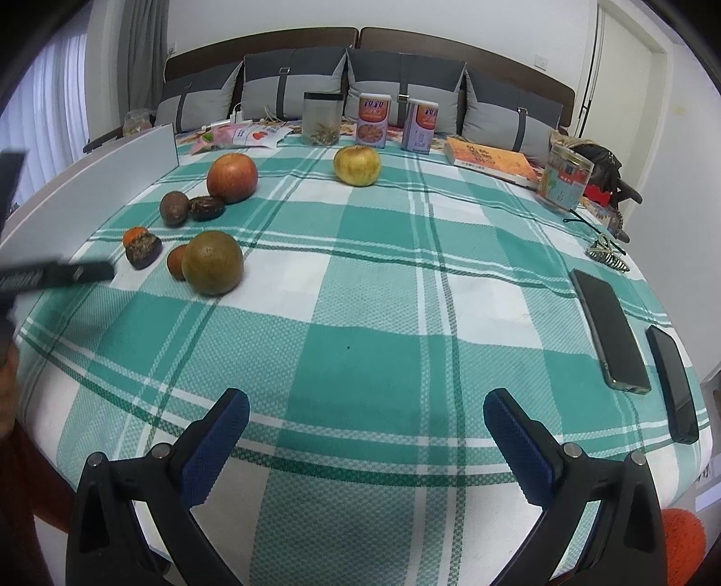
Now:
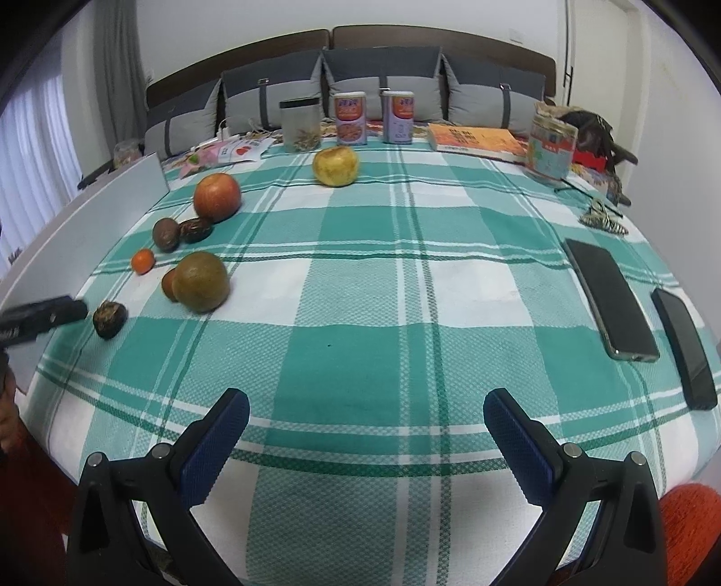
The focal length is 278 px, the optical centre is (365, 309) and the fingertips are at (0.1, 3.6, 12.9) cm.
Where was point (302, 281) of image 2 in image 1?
[320, 277]
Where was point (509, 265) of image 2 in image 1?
[522, 288]
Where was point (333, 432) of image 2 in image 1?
[352, 438]
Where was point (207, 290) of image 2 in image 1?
[221, 272]
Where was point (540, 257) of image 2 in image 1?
[550, 283]
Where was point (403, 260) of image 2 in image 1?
[423, 270]
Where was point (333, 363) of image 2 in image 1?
[353, 366]
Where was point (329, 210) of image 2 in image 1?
[348, 208]
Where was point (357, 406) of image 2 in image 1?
[376, 413]
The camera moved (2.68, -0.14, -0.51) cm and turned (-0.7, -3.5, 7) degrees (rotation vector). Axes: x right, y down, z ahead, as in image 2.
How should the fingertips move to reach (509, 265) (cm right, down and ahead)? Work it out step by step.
Same point in image 1: (522, 288)
Lens distortion: too large to triangulate
Depth: about 23.0 cm
Right of the camera: about 13.4 cm
Down from the camera: about -4.0 cm
Offset = (right, down, depth) - fingertips = (13.4, -4.0, 23.0) - (0.1, 3.6, 12.9) = (13.3, -7.6, 10.1) cm
Between the fingers? no
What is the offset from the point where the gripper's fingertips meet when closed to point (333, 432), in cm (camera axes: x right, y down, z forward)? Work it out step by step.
Same point in image 1: (352, 438)
Lens distortion: small
Corrected for the turn = (352, 438) rotated by (0.7, 3.5, -7) degrees = (385, 434)
Disparity in x = 385 - 333 = 52 px
Pixels from centre = 385 - 365 = 20 px
Depth = (focal length * move right - pixels from centre * move ahead) / disparity = (278 * 2.68 - 20 * (-0.51)) / 52 = (745.04 - (-10.2)) / 52 = 755.24 / 52 = 14.5 cm
Right of the camera: about -1.8 cm
Down from the camera: about 7.0 cm
Offset = (right, down, depth) - fingertips = (-1.8, 7.0, 14.5) - (0.1, 3.6, 12.9) = (-1.9, 3.4, 1.6) cm
Between the fingers? no
